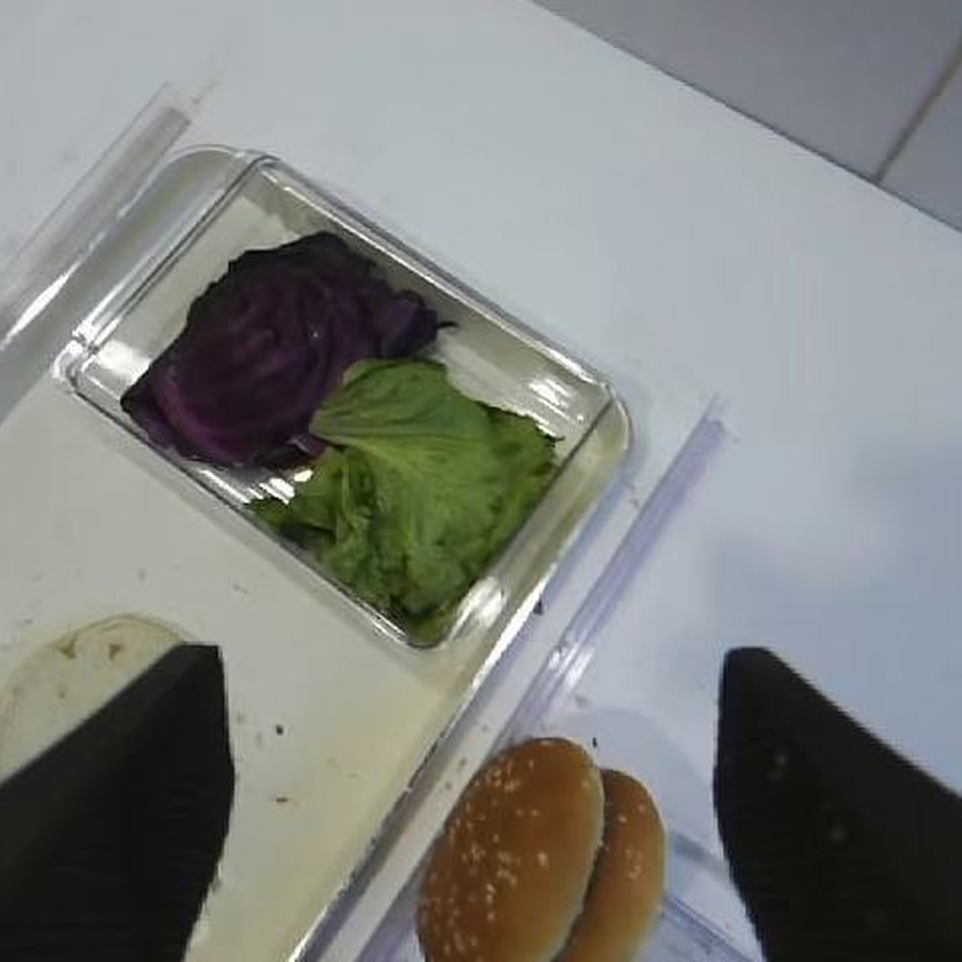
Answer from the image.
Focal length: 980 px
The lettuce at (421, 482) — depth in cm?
About 40.2 cm
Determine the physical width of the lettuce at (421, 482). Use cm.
About 9.6 cm
